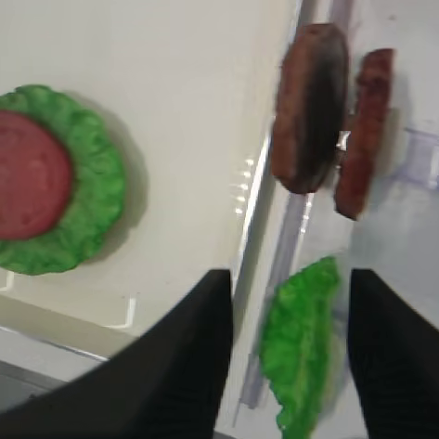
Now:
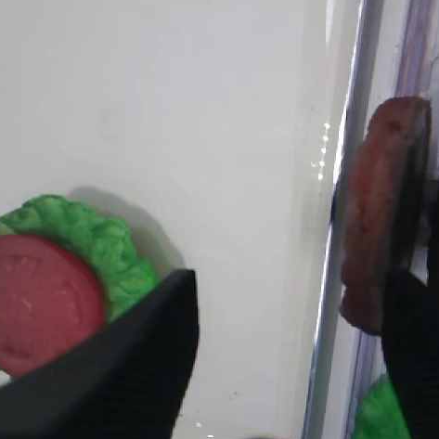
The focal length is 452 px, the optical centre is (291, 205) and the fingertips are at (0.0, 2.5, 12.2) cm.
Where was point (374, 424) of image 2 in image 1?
[287, 308]
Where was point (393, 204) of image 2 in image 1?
[309, 77]
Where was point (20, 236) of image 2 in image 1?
[9, 113]
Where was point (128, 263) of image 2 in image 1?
[100, 146]
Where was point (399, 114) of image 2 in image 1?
[319, 28]
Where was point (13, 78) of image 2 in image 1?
out of view
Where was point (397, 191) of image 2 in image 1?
[312, 72]
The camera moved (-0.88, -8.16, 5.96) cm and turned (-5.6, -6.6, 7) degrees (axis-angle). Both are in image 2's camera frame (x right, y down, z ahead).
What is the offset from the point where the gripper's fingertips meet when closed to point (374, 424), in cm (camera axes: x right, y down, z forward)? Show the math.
Same point in image 1: (287, 308)
Lens distortion: small
Without the rotation = (287, 308) rotated by (5.6, 6.6, -7) degrees = (349, 260)
Parallax in y = 260 − 424 = -164 px
Pixels from centre = 260 − 205 = 55 px
Depth = (focal length × move down − pixels from centre × move ahead) / parallax = (452 × (-8.16) − 55 × 5.96) / (-164) = (-3688.32 − 327.8) / (-164) = -4016.12 / (-164) = 24.5 cm
Right of the camera ≈ 4.5 cm
Down from the camera ≈ 11.7 cm
From the fingertips = (right, down, depth) − fingertips = (4.5, 11.7, 24.5) − (0.0, 2.5, 12.2) = (4.5, 9.2, 12.3) cm
Between the fingers? no
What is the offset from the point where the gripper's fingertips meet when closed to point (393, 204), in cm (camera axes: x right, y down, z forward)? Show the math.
Same point in image 1: (309, 77)
Lens distortion: small
Without the rotation = (309, 77) rotated by (5.6, 6.6, -7) degrees = (344, 22)
Parallax in y = 22 − 204 = -182 px
Pixels from centre = 22 − 205 = -183 px
Depth = (focal length × move down − pixels from centre × move ahead) / parallax = (452 × (-8.16) − (-183) × 5.96) / (-182) = (-3688.32 − (-1090.68)) / (-182) = -2597.64 / (-182) = 14.3 cm
Right of the camera = (x − centre x) × depth / focal length = (393 − 291) × 14.3 / 452 = 3.2 cm
Down from the camera = (y − centre y) × depth / focal length = (204 − 205) × 14.3 / 452 = 0.0 cm
From the fingertips = (right, down, depth) − fingertips = (3.2, 0.0, 14.3) − (0.0, 2.5, 12.2) = (3.2, -2.5, 2.1) cm
Between the fingers? no
